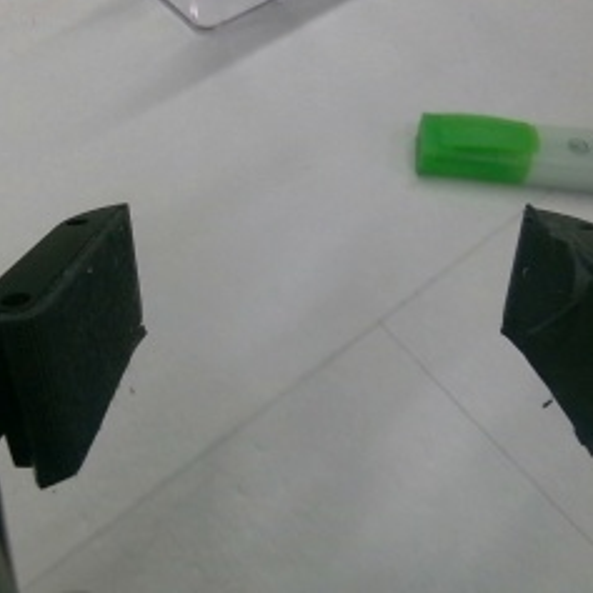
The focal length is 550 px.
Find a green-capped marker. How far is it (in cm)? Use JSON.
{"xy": [484, 148], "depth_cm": 19.3}
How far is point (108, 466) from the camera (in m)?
0.152
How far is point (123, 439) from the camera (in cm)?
15.6
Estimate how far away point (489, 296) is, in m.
0.181
